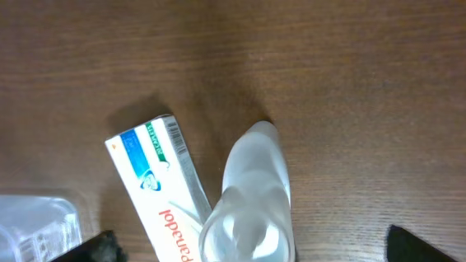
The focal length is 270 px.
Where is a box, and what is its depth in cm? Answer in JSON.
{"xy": [147, 149], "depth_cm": 20.1}
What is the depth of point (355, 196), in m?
0.21
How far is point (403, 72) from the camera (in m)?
0.19
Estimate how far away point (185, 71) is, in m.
0.21
